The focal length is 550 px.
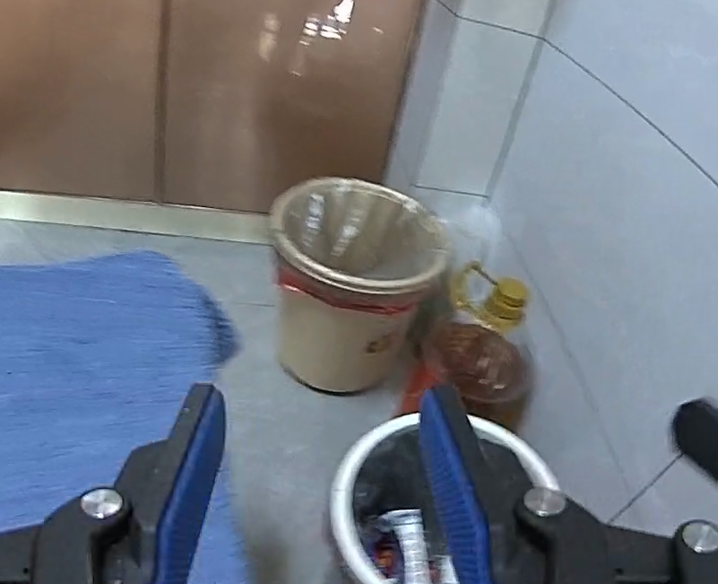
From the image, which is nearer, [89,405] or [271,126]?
[89,405]

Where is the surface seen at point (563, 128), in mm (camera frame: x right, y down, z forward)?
(289, -223, 710)

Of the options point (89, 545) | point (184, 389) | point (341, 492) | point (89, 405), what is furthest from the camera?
point (341, 492)

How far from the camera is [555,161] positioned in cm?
73.1

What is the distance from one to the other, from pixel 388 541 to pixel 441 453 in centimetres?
62.1

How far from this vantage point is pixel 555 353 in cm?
70.8

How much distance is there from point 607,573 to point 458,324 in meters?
0.724

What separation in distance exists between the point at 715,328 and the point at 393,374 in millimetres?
628

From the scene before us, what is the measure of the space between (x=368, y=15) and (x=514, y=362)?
630mm

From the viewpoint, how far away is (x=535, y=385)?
2.455ft

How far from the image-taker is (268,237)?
3.870 ft

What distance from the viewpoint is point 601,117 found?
619 millimetres

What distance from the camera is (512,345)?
779 mm

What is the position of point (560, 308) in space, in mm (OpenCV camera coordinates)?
(270, 24, 703)

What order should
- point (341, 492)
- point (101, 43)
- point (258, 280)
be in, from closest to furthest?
point (341, 492), point (101, 43), point (258, 280)

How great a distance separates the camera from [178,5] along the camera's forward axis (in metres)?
0.823

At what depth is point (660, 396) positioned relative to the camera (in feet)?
1.628

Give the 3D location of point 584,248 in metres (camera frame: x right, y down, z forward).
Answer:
(0.286, -0.052, 0.653)

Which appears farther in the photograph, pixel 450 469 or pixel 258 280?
pixel 258 280

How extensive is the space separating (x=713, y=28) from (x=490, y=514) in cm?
54.8

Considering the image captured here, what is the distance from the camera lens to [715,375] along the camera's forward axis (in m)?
0.423

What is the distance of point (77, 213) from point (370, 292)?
0.734m
